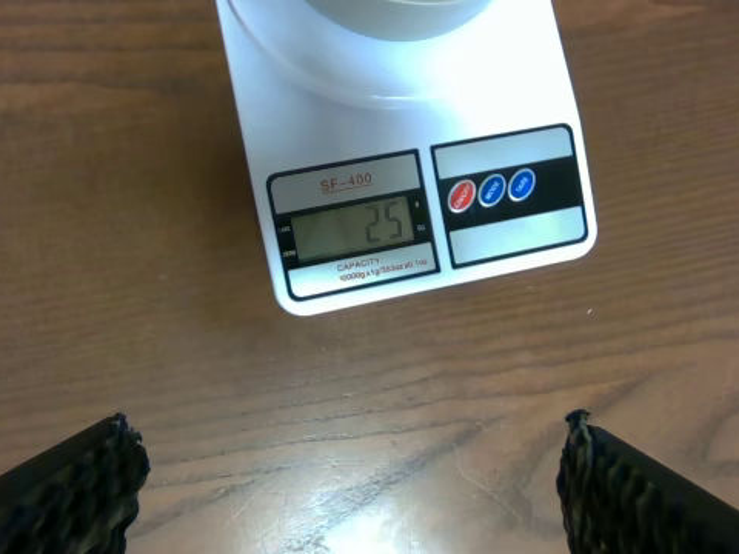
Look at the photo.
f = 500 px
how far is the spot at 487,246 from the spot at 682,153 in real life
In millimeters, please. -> 126 millimeters
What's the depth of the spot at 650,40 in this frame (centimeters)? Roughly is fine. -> 26 centimeters
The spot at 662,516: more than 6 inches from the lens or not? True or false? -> false
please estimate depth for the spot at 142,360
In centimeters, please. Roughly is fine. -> 22 centimeters
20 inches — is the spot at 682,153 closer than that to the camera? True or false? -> true
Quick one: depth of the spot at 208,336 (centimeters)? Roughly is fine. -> 22 centimeters
